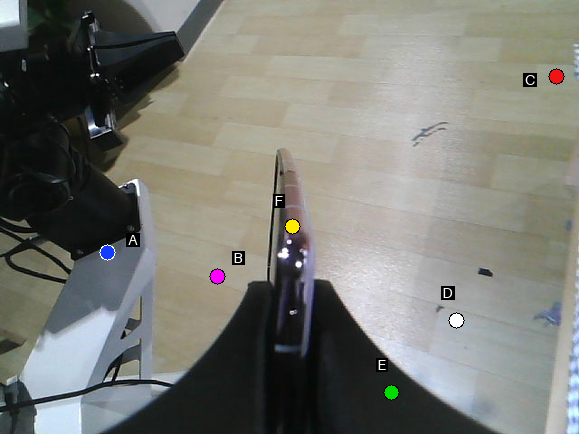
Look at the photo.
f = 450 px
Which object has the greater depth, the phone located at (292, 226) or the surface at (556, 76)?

surface at (556, 76)

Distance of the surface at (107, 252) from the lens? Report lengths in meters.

0.543

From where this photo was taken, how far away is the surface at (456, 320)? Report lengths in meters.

1.128

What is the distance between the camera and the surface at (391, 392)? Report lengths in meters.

0.070

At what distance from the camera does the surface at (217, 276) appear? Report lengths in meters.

1.419

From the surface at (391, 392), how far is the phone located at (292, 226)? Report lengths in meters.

0.048

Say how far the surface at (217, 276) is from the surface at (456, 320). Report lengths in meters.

0.711

